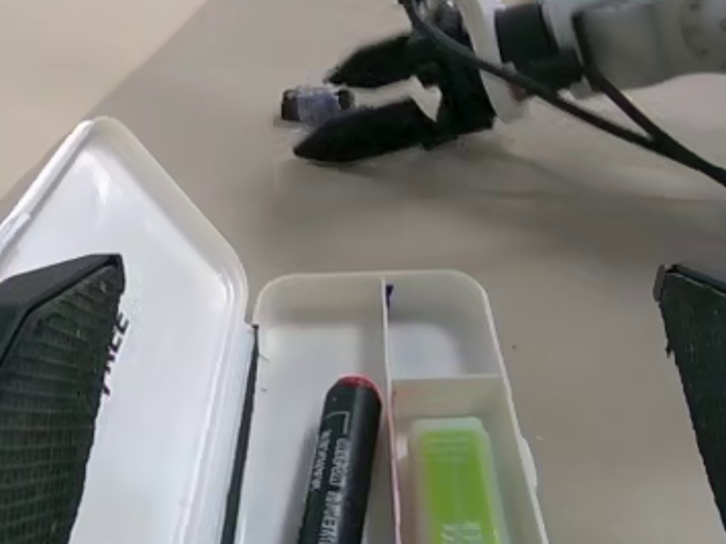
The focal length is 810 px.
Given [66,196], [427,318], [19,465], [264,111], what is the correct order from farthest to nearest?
1. [264,111]
2. [427,318]
3. [66,196]
4. [19,465]

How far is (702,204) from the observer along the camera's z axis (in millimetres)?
371

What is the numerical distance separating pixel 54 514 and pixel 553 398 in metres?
0.220

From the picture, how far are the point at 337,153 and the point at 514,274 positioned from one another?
0.456 ft

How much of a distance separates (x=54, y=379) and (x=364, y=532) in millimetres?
177

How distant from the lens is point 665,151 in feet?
1.272

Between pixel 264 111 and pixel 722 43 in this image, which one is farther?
pixel 264 111

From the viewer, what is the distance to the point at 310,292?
0.329 metres

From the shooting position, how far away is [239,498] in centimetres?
24.8

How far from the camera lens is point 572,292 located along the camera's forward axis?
0.326 metres

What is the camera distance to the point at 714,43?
0.348m

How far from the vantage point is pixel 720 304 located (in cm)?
8.9

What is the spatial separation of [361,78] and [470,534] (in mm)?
298

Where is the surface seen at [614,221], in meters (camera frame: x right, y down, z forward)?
(0.114, -0.023, 0.365)

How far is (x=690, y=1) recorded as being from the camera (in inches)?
13.41

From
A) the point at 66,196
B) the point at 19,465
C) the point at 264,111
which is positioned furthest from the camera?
the point at 264,111

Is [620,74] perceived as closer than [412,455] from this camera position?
No

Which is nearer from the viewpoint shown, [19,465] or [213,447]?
[19,465]

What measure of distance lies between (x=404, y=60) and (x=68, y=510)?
14.84 inches

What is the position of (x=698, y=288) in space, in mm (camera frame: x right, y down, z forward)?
(39, 2, 94)

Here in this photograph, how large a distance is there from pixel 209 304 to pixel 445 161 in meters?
0.182

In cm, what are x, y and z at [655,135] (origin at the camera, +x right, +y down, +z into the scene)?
(14.4, -6.7, 39.4)

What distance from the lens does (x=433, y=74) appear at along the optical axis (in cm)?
41.8
